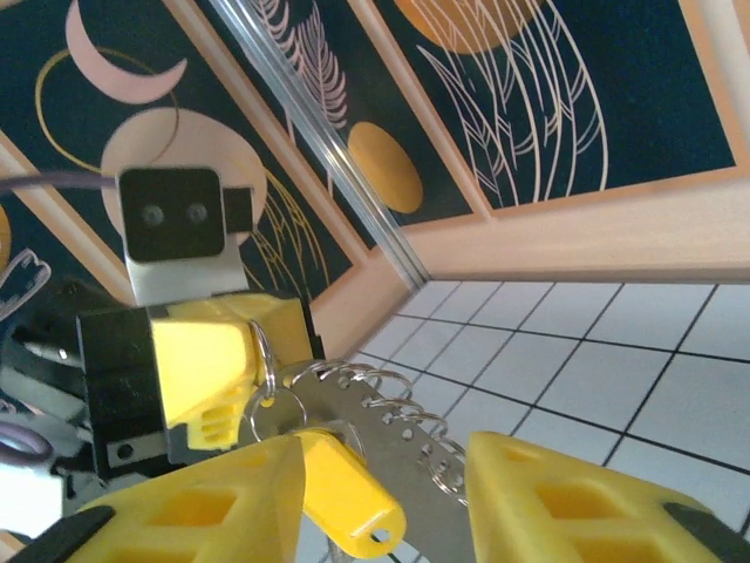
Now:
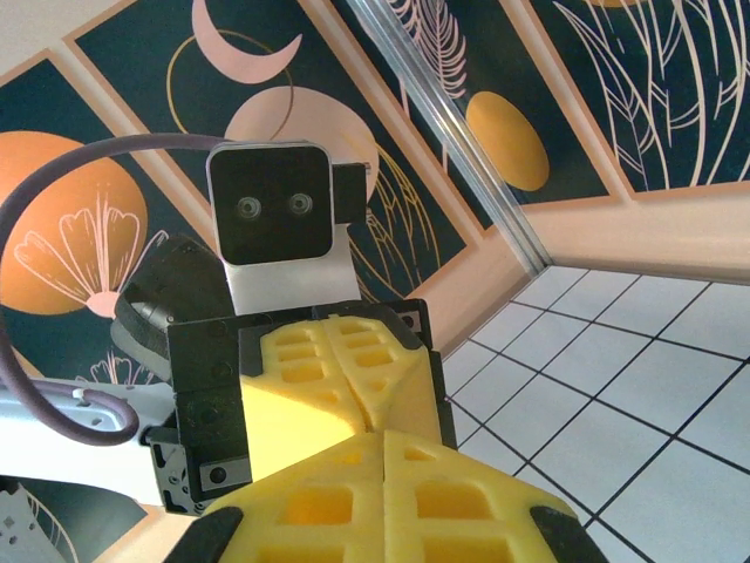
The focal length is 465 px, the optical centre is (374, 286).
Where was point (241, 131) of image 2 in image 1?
[124, 150]
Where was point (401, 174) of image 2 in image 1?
[289, 197]
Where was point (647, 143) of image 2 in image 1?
[498, 167]
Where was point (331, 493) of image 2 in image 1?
on the gripper
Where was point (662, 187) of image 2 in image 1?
[513, 204]
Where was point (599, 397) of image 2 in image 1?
[474, 384]
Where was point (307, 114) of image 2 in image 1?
[194, 136]
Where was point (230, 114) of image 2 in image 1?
[110, 132]
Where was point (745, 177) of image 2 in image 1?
[571, 193]
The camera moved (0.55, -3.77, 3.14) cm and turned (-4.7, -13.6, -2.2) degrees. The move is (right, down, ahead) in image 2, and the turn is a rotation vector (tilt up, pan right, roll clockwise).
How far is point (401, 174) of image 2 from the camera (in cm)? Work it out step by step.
Same point in image 1: (289, 197)
Lens distortion: small
With the camera's turn undone = (289, 197) rotated by (4.7, 13.6, 2.2) degrees = (404, 157)
Disparity in y = 157 - 174 = -17 px
Pixels from centre = 157 - 286 = -129 px
Depth = (focal length * move down - pixels from centre * move ahead) / disparity = (465 * (-3.77) - (-129) * 3.14) / (-17) = (-1753.05 - (-405.06)) / (-17) = -1347.99 / (-17) = 79.3 cm
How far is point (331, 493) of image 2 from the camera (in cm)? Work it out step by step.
Same point in image 1: it moves with the camera, so can't triangulate
Depth by eye: about 7.0 cm
